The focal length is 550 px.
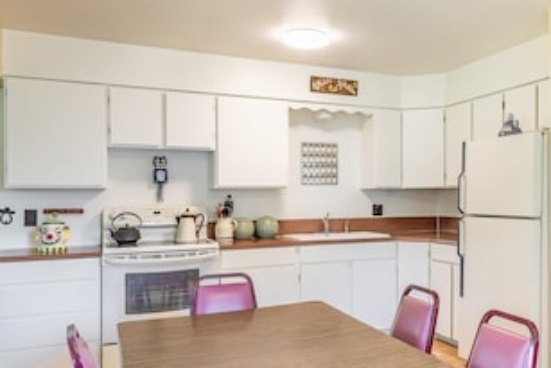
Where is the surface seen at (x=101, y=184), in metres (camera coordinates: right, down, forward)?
(-1.20, 0.00, 4.30)

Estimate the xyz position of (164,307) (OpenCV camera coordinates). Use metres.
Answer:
(-0.76, 0.89, 4.15)

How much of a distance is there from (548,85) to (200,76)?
8.68 ft

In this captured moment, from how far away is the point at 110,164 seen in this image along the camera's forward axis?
4590mm

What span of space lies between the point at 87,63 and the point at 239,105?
1.09m

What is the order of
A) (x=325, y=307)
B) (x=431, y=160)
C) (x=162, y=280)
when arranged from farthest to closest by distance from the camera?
(x=431, y=160) > (x=162, y=280) > (x=325, y=307)

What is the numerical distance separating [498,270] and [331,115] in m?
2.33

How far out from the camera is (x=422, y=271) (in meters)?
4.53

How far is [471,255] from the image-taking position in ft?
12.0

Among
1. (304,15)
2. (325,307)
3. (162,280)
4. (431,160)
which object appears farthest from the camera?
(431,160)

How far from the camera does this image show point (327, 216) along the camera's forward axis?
5142 millimetres

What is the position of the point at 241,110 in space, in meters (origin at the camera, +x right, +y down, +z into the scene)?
(-0.24, -0.59, 4.57)

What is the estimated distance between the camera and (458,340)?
389cm

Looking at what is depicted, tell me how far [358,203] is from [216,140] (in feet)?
5.03

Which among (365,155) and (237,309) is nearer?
(237,309)

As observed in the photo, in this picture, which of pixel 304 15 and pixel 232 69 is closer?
pixel 304 15

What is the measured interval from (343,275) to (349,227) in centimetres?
78

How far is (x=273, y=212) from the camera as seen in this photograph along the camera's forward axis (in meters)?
4.98

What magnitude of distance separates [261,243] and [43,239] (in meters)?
1.48

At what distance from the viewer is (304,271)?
443 centimetres

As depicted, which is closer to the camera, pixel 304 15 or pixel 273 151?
pixel 304 15

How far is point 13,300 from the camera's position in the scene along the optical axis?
3881 mm

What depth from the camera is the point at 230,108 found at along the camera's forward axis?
4546 mm
